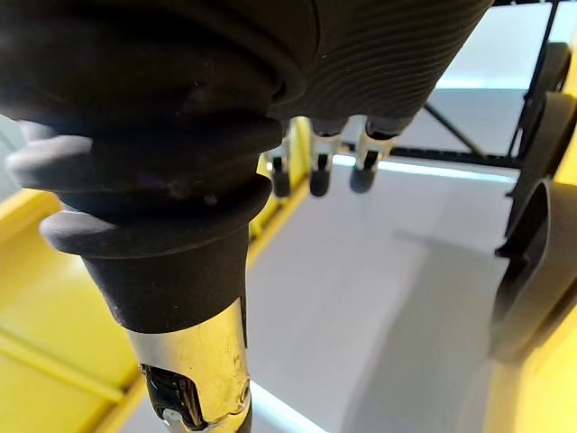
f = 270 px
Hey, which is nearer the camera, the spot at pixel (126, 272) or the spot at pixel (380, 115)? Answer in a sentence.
The spot at pixel (126, 272) is nearer the lens.
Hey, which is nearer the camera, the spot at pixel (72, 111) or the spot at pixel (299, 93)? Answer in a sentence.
The spot at pixel (72, 111) is nearer the lens.
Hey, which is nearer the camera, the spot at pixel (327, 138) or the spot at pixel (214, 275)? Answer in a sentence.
The spot at pixel (214, 275) is nearer the lens.
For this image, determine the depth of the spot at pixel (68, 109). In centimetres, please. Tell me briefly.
Somewhere near 4.4 cm.
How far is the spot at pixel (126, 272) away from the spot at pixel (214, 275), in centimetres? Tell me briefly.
Looks like 2.0 cm.
